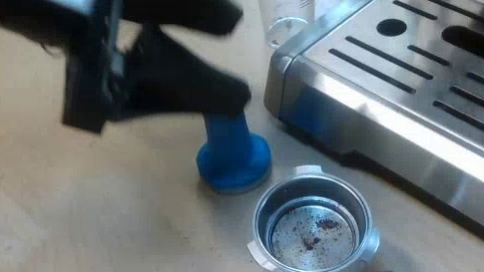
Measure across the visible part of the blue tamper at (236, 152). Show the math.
True span ≈ 5.0 cm
Endpoints: (197, 156), (269, 149)
Span in pixels = √((269 − 197)² + (156 − 149)²) = 72 px
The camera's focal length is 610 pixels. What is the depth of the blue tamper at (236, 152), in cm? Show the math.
Depth = focal length × true span ÷ span in pixels = 610 × 5.0 ÷ 72 = 42.4 cm
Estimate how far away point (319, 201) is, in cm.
32.9
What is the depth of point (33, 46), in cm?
55.8
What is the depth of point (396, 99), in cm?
35.9
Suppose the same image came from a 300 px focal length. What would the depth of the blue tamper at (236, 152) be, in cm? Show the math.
Depth = focal length × true span ÷ span in pixels = 300 × 5.0 ÷ 72 = 20.8 cm
